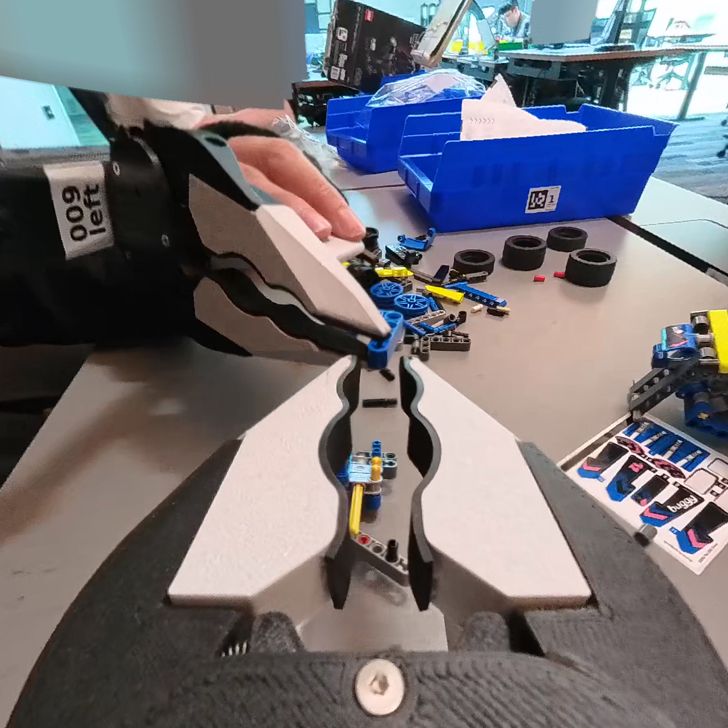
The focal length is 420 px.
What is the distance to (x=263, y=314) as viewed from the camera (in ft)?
0.58

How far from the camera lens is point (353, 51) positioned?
4.877 ft

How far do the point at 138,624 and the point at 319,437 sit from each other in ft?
0.15

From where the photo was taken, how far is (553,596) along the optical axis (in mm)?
60

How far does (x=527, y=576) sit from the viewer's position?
6.2 centimetres

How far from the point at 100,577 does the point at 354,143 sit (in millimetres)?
853

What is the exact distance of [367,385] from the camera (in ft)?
1.00

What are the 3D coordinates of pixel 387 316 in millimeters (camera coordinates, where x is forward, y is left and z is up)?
(166, -10, 18)

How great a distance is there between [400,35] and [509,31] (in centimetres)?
328.1

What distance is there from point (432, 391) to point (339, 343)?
0.185 ft

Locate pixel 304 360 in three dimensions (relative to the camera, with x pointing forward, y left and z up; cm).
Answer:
(17.7, 2.5, 0.0)

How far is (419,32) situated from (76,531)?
1789mm

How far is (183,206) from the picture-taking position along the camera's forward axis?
0.19 m

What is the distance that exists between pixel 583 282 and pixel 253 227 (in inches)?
13.92

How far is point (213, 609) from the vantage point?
0.195 feet

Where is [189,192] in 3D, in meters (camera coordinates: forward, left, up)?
(0.180, 0.071, 0.069)

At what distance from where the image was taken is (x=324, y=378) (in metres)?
0.12

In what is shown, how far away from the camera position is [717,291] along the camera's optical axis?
0.38m
